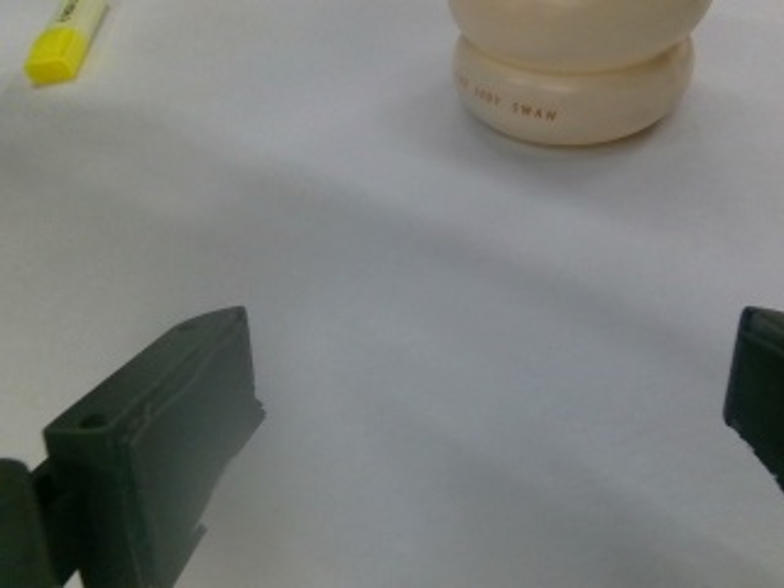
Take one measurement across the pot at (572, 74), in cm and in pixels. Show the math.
True span ≈ 9.5 cm
Edges: (454, 73), (689, 73)
Apparent span = 689 − 454 = 235 px
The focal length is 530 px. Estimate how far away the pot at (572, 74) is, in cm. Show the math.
Depth = focal length × true span ÷ apparent span = 530 × 9.5 ÷ 235 = 21.4 cm
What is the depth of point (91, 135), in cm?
26.4
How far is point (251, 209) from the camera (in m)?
0.215
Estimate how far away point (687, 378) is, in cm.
14.9
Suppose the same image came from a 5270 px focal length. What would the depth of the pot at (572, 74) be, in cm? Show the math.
Depth = focal length × true span ÷ apparent span = 5270 × 9.5 ÷ 235 = 213.0 cm
